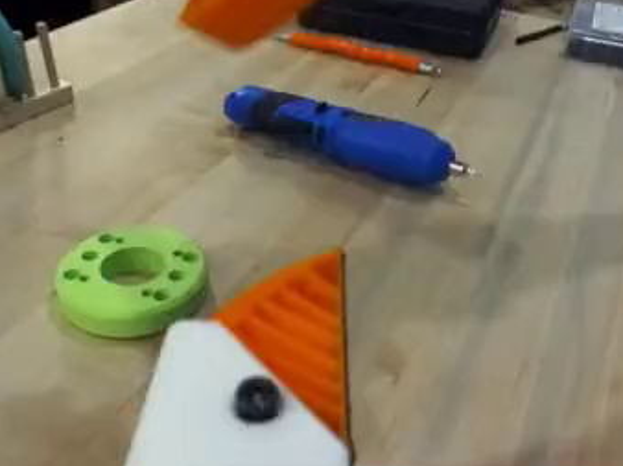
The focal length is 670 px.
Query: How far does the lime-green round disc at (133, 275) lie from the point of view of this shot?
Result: 42.3cm
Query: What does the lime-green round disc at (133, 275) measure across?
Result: 8.6cm
